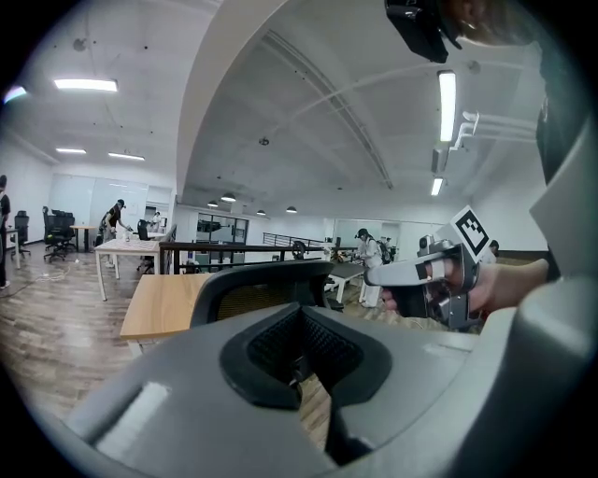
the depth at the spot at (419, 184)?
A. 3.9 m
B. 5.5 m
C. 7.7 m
A

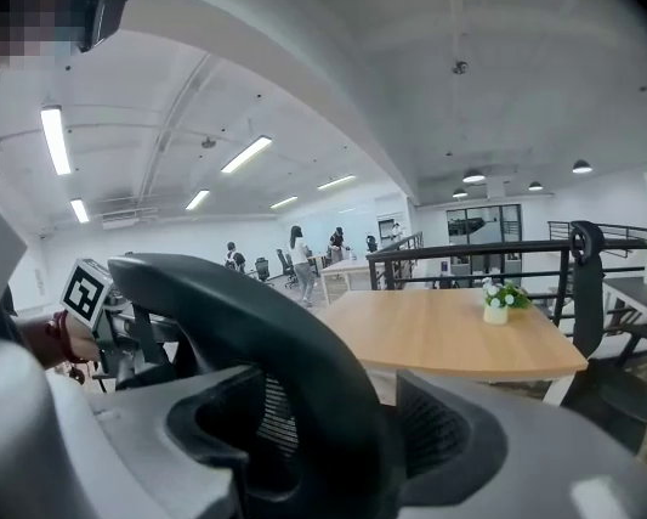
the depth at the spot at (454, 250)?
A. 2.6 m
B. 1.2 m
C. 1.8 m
B

